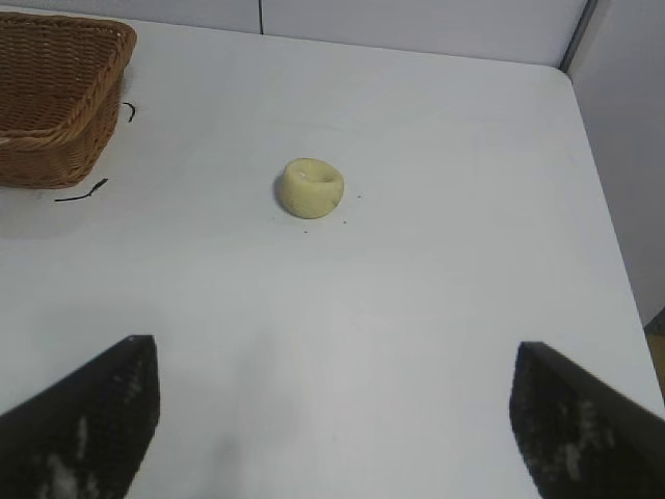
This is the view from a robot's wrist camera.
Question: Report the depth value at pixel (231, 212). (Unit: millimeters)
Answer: Around 473 mm

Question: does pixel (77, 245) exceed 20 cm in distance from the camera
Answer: Yes

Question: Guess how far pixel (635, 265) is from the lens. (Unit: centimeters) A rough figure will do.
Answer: Around 79 cm

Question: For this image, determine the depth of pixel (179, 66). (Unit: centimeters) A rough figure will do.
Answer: Around 62 cm

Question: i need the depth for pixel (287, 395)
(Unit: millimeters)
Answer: Around 363 mm

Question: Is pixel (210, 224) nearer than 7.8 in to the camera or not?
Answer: No

